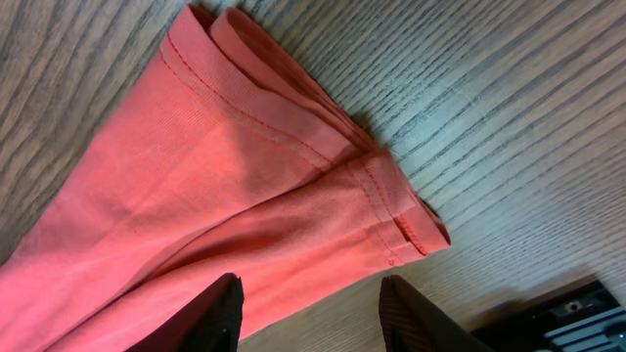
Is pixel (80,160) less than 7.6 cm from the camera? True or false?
false
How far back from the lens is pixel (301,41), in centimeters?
12.1 cm
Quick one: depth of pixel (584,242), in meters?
0.196 m
